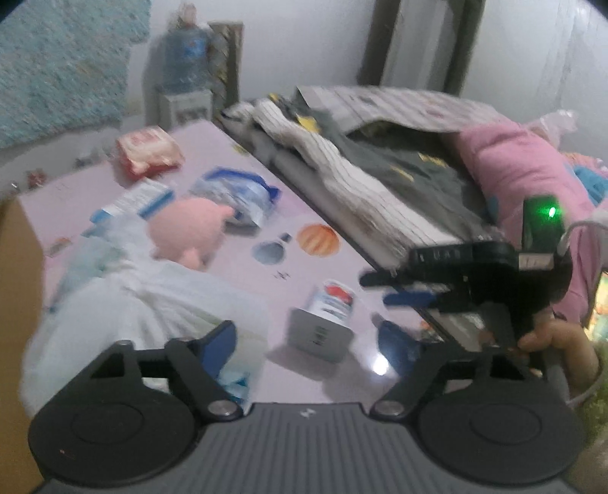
Q1. What's the distance between the pink table at pixel column 311, row 212 and the spot at pixel column 332, row 244? In cm, please. Round it. Just the number.
A1. 7

Q2. Any idea how far the spot at pixel column 120, row 186 is from the spot at pixel column 474, row 78? In cm, please. Round it. Just the number.
A2. 264

Q3. In the actual world, the spot at pixel column 473, row 319 is how far from the spot at pixel column 407, row 169? In cm, please. Round it. Just the number.
A3. 34

